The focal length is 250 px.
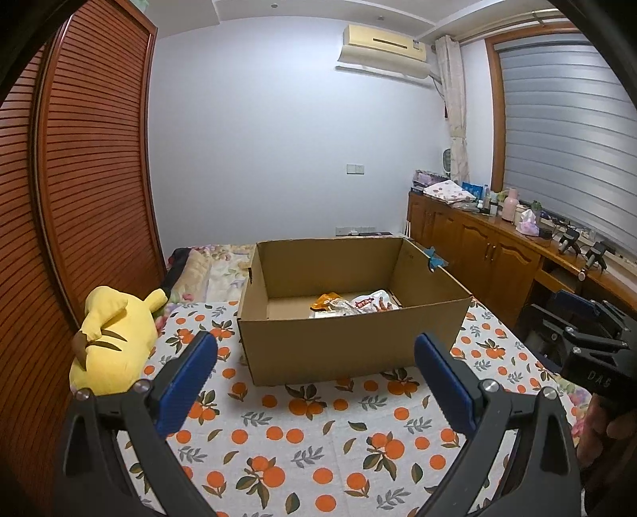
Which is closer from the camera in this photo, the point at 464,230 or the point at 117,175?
the point at 117,175

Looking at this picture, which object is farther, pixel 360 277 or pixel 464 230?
pixel 464 230

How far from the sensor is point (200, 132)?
1.68m

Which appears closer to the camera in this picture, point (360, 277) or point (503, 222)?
point (360, 277)

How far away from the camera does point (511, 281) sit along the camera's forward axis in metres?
1.14

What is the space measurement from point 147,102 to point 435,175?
2.27m

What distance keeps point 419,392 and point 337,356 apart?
0.443ft

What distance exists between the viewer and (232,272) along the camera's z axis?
1178 mm

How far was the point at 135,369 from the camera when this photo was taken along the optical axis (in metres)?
0.39

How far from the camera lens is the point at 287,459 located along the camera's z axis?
0.20 metres

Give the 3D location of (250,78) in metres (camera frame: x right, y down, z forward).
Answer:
(-0.559, -1.559, 1.566)

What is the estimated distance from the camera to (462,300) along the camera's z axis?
0.923ft

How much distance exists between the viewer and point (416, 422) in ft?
0.79

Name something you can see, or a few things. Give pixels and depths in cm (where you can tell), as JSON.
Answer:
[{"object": "snacks", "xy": [352, 304]}, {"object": "box", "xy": [350, 346], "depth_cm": 28.2}]

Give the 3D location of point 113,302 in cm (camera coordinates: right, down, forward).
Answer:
(-52.6, 9.8, 46.5)

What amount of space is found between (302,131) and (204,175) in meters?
0.92

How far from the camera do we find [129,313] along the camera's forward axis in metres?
0.51

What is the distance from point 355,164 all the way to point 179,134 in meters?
1.60
